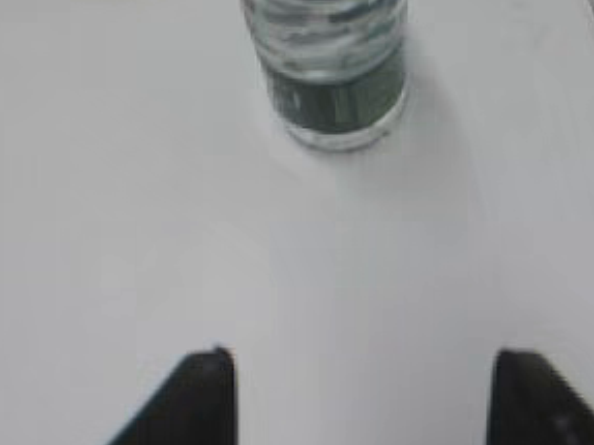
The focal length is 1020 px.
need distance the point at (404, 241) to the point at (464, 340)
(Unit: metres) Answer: From the point at (404, 241) to the point at (464, 340) it is 0.048 meters.
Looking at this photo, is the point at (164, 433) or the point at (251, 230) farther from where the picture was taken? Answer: In this photo, of the point at (164, 433) and the point at (251, 230), the more distant one is the point at (251, 230).
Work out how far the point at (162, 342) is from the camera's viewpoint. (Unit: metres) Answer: In this image, the depth of the point at (162, 342) is roughly 0.425 meters.
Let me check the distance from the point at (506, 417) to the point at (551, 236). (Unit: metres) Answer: The estimated distance from the point at (551, 236) to the point at (506, 417) is 0.329 meters.
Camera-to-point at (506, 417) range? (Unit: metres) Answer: From where the picture was taken, the point at (506, 417) is about 0.105 meters away.
